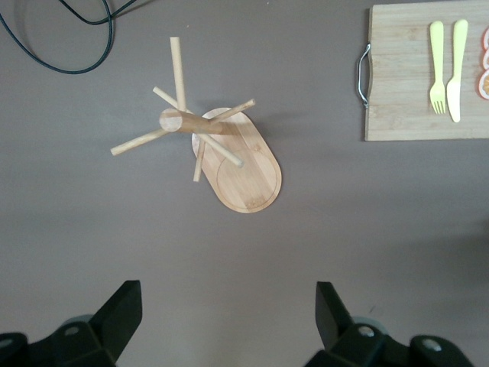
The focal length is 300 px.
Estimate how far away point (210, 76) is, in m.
0.571
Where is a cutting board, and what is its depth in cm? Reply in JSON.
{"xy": [399, 114], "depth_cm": 54.6}
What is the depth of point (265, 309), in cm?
64.2
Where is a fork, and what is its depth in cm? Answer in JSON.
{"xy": [437, 92], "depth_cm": 53.0}
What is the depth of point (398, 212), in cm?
59.1
